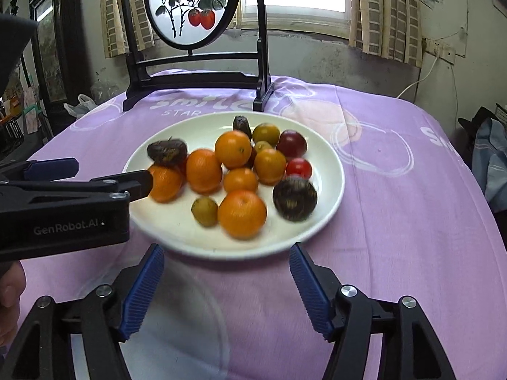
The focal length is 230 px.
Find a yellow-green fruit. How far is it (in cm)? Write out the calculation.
Pixel: (205, 209)
Opposite edges: (204, 196), (204, 226)
Apparent size = 226 − 196 = 30 px
Physical size ≈ 2.8 cm
Depth = focal length × physical size / apparent size = 230 × 2.8 / 30 = 21.5 cm
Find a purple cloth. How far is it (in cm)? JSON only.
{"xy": [413, 227], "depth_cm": 18.5}
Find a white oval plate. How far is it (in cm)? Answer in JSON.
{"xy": [170, 224], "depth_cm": 21.9}
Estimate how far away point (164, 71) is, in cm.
66.1
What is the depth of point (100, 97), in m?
1.32
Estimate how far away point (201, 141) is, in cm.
32.9
